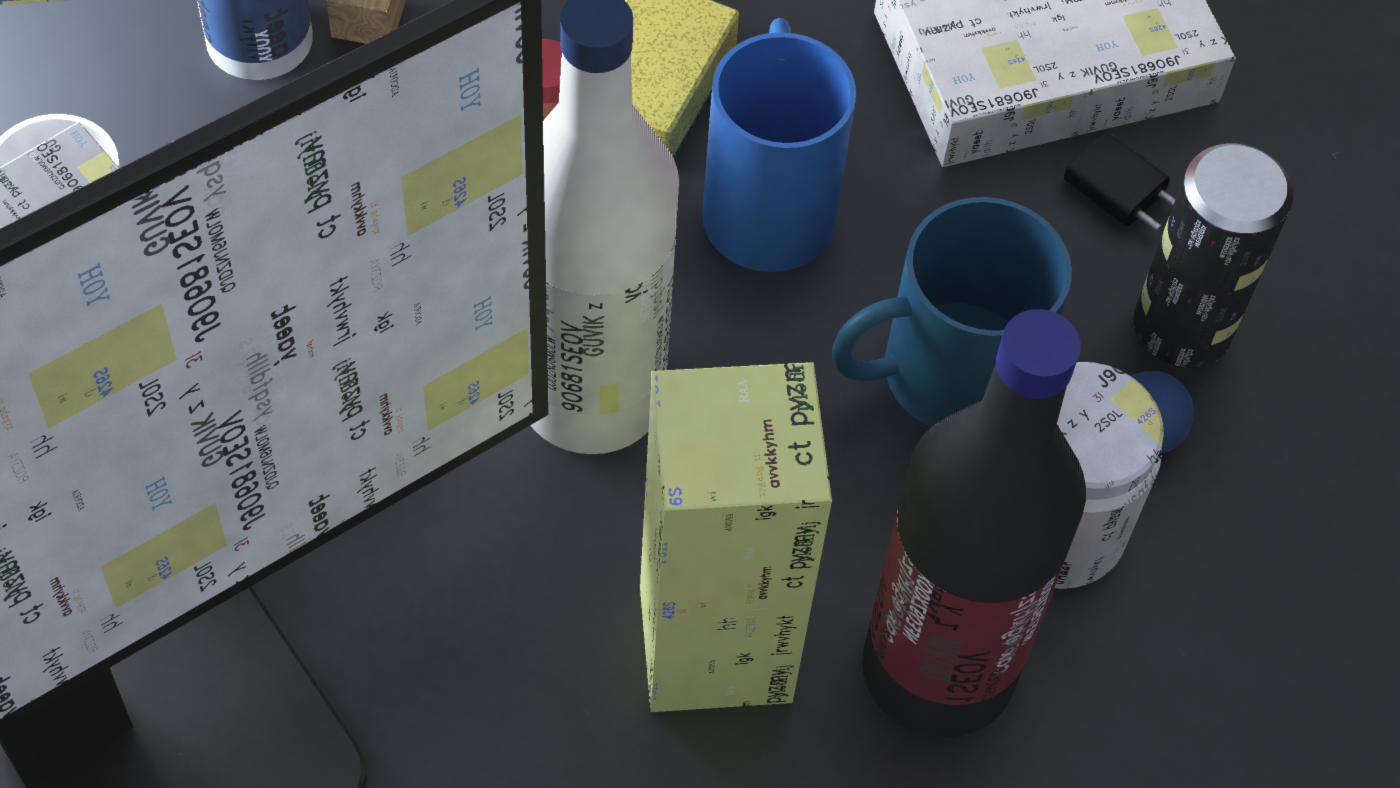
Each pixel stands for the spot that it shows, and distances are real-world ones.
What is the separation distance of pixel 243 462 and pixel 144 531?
48 mm

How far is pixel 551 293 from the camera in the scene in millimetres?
1124

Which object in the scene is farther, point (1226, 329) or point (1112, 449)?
point (1226, 329)

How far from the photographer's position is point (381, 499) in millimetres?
1104

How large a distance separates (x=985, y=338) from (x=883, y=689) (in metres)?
0.175

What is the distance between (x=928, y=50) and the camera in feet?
4.377

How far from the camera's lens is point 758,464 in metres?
1.007

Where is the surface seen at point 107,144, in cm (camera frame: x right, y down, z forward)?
(-29.9, -12.6, 123.6)

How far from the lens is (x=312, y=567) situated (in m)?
1.207

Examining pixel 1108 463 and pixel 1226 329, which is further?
pixel 1226 329

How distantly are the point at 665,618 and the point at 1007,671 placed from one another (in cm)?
16.4

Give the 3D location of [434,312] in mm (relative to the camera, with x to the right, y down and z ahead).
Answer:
(-109, -33, 1006)

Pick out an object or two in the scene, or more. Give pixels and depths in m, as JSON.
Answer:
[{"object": "can", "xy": [1212, 254], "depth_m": 1.194}]

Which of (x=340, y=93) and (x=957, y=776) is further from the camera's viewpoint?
(x=957, y=776)

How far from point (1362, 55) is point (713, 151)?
405mm

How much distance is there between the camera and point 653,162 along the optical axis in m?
1.080

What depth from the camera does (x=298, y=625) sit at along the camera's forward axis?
1.191 meters

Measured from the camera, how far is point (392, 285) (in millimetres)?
969
